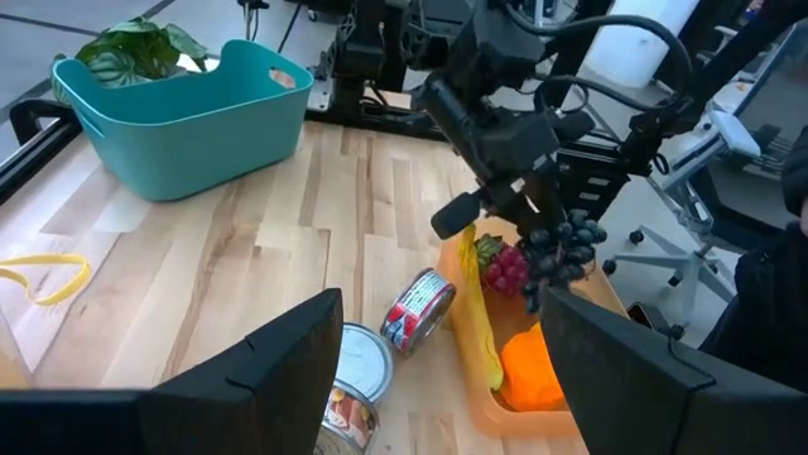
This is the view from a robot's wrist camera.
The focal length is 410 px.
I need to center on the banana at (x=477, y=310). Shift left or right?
right
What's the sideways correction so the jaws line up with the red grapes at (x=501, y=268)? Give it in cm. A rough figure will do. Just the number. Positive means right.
10
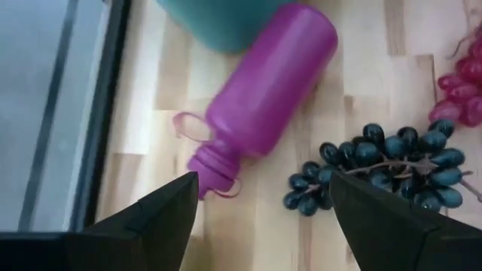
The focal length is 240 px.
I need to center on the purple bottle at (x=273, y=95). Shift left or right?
right
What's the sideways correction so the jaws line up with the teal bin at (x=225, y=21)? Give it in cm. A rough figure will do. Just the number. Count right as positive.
-3
